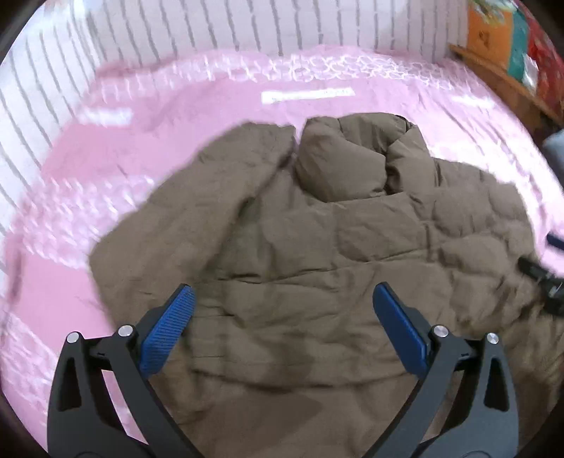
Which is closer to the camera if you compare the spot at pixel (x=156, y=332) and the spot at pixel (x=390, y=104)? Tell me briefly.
Pretty sure it's the spot at pixel (x=156, y=332).
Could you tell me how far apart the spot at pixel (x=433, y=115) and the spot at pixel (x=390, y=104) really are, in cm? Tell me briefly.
11.9 centimeters
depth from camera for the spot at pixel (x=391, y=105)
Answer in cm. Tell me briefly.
Around 38.9 centimeters.
